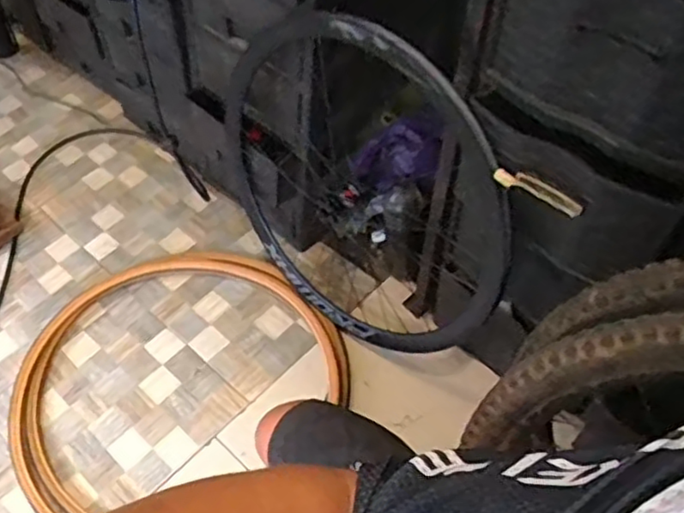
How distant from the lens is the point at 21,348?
1325mm

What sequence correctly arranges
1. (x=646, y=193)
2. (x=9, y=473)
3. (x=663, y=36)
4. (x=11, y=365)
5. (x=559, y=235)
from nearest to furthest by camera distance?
(x=663, y=36) < (x=646, y=193) < (x=559, y=235) < (x=9, y=473) < (x=11, y=365)

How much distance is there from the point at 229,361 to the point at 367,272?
0.372 m

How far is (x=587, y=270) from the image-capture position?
3.086 feet

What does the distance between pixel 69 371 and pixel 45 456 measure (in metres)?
0.192

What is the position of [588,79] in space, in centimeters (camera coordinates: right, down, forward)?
(28.1, -20.5, 83.0)

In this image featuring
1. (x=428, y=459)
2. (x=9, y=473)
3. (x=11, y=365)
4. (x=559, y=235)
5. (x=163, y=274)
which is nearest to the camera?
(x=428, y=459)

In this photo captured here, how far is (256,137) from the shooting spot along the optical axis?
1.381m

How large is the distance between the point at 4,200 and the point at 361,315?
0.976 m

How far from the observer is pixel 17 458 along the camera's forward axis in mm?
1173

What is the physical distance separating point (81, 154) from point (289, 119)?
0.734 meters

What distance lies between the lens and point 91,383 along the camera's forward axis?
1297mm

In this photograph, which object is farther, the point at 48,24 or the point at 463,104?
the point at 48,24

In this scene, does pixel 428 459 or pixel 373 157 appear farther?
pixel 373 157

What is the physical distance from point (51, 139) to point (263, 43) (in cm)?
92.7

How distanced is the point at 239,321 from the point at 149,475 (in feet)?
1.227

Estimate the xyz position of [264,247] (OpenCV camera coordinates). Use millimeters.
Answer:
(-175, -19, 1453)

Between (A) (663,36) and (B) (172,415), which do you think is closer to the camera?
(A) (663,36)

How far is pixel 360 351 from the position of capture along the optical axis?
1.325 m

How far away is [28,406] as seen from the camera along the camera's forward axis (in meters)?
1.251

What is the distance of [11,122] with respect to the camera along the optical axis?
6.020ft

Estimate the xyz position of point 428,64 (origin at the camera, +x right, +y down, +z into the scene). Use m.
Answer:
(0.111, -0.256, 0.925)

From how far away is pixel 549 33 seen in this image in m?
0.818
